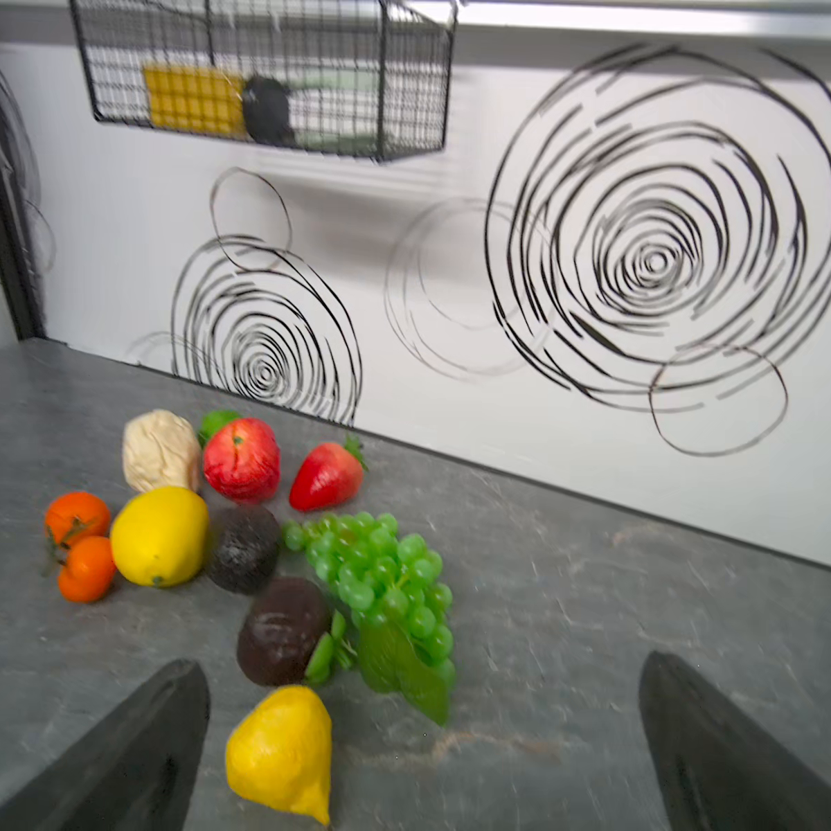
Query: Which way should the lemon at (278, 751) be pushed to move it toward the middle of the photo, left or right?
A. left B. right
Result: B
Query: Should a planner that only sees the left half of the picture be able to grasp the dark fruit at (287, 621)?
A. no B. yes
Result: B
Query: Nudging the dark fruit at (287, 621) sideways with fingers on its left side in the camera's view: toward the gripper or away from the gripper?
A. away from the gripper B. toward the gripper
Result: B
